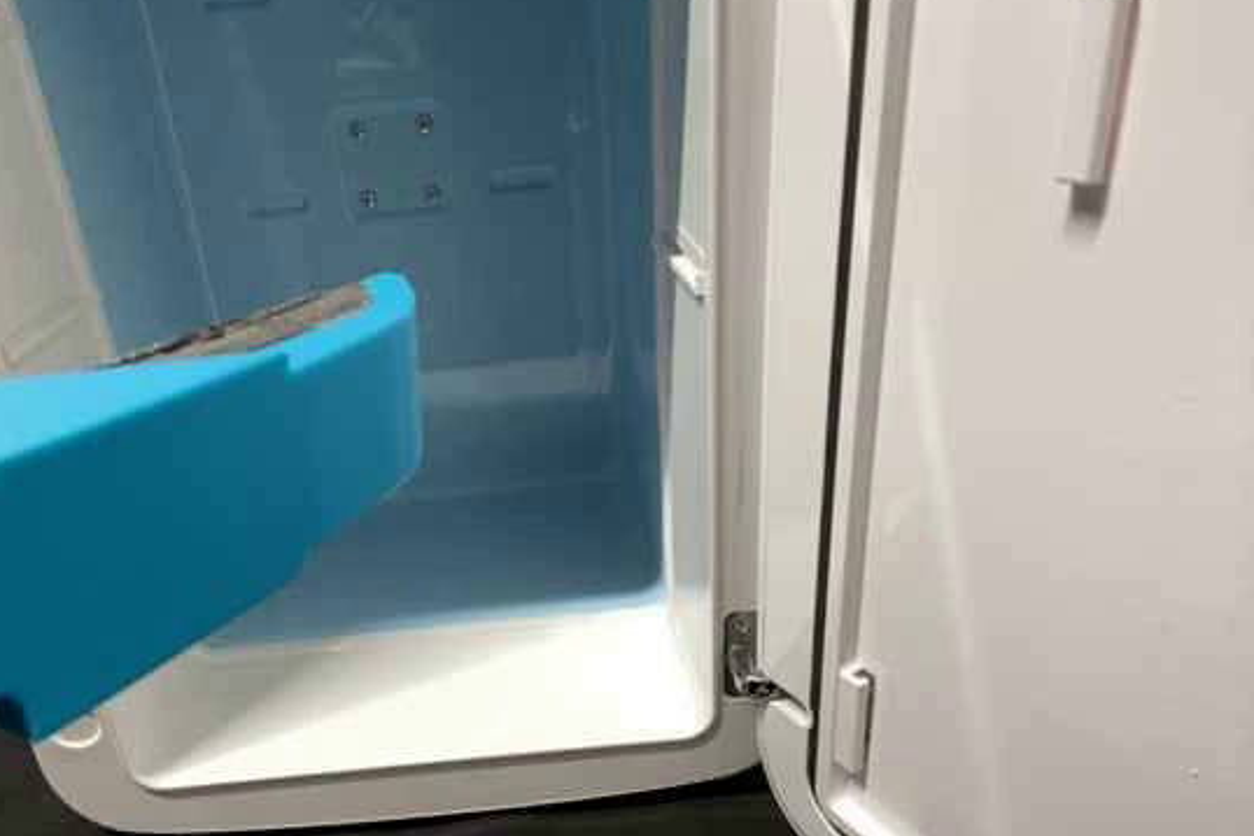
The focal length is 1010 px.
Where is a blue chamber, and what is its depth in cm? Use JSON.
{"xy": [287, 119], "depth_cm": 44.1}
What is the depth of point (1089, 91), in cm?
19.2
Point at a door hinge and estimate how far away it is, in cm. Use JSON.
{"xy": [749, 681], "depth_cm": 34.3}
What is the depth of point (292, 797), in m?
0.375
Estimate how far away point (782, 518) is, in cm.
31.0
